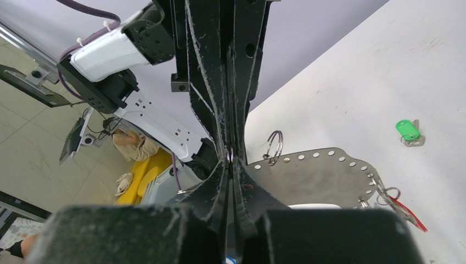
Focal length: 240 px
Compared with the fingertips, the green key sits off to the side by 28.3 cm right.
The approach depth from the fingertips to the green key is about 17.3 cm.
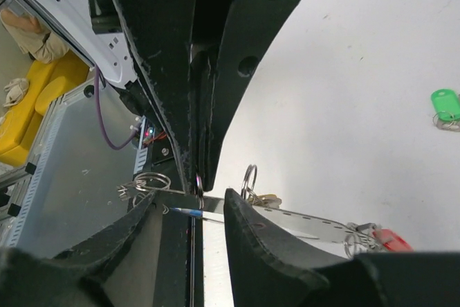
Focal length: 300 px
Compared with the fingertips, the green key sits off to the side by 28.7 cm right.
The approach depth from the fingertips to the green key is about 19.0 cm.
